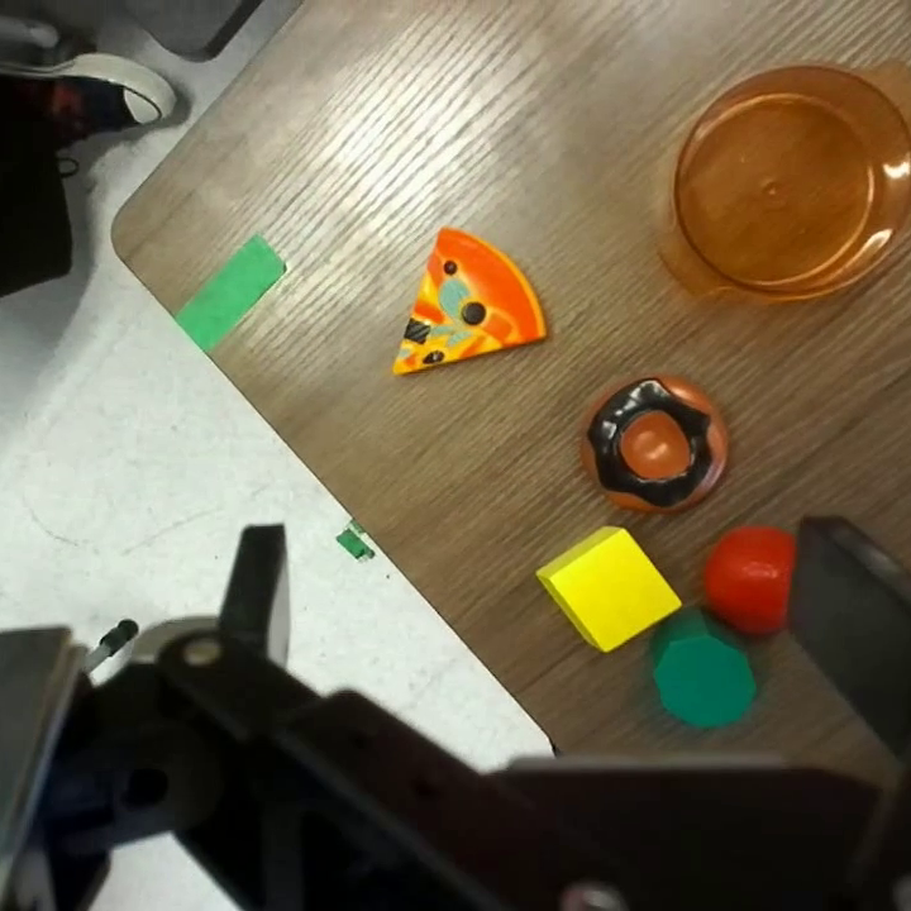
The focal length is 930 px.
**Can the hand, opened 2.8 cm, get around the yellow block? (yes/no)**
No

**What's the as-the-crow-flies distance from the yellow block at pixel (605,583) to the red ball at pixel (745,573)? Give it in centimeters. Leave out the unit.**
5.6

